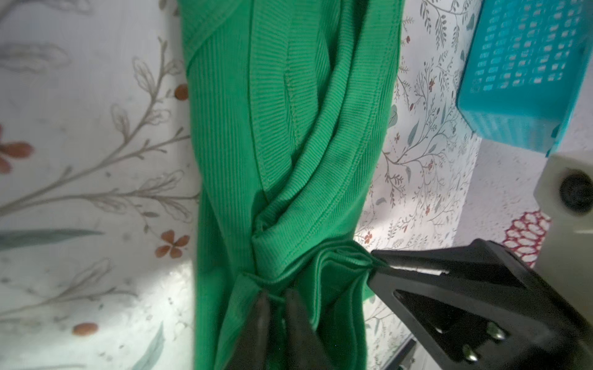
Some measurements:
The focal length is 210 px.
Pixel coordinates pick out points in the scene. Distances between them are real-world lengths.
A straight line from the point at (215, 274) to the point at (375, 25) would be 0.161 m long.
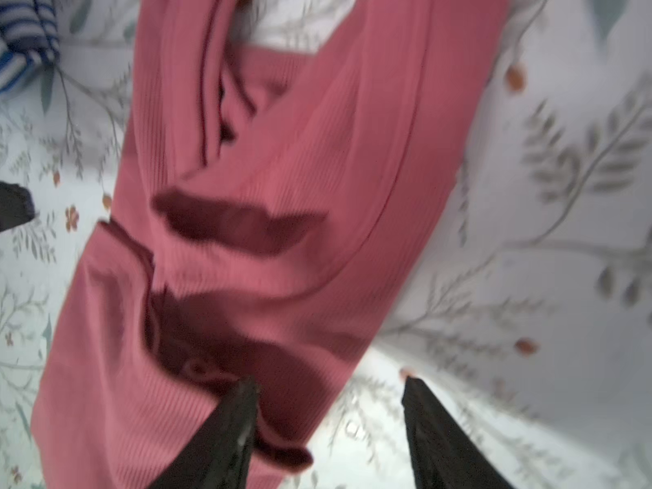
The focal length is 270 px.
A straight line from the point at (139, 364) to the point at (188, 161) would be 0.085 m long.
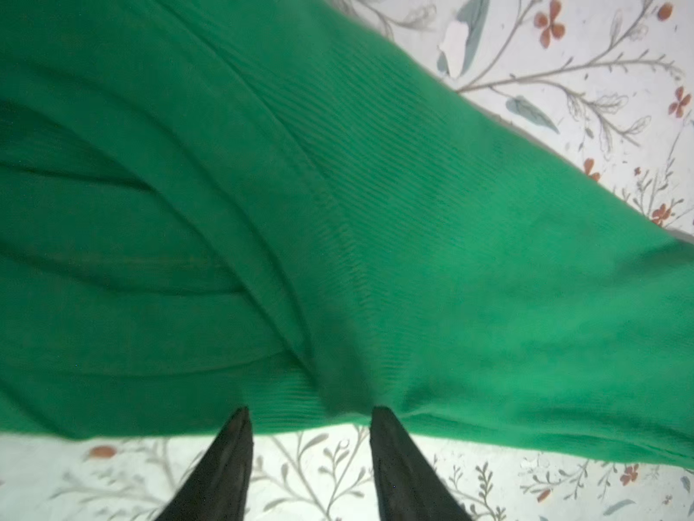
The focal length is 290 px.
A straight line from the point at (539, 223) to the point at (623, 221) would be 0.047 m long.
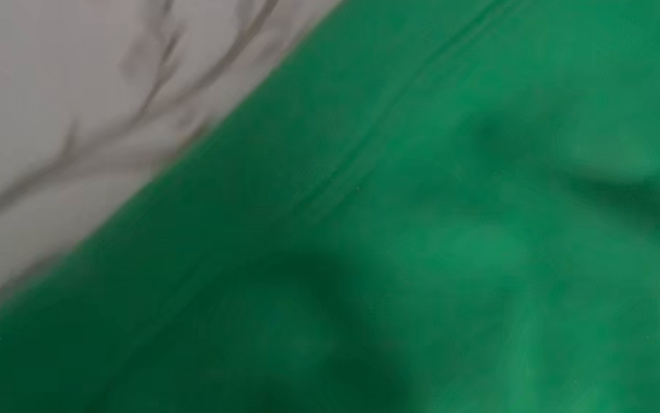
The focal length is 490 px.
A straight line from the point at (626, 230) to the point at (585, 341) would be 0.026 m long.
